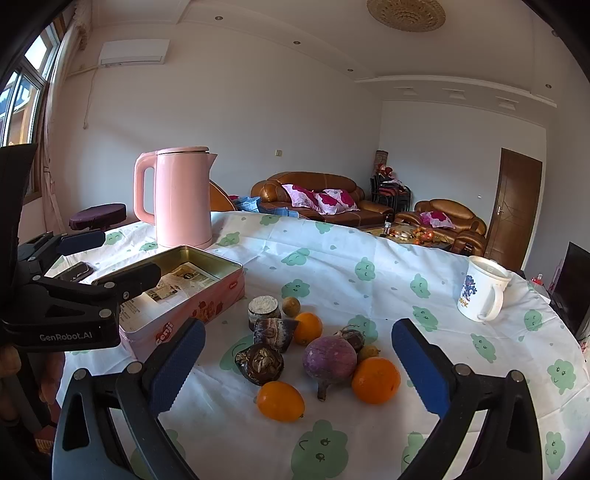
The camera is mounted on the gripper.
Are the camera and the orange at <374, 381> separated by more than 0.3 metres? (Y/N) N
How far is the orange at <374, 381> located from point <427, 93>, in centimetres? About 463.2 centimetres.
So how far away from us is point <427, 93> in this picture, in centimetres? 282.1 centimetres.
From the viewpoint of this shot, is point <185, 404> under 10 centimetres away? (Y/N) N
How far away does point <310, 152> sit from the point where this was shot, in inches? Roughly 128.2 inches from the viewpoint.
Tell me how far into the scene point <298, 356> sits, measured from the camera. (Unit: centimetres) 23.4 centimetres.
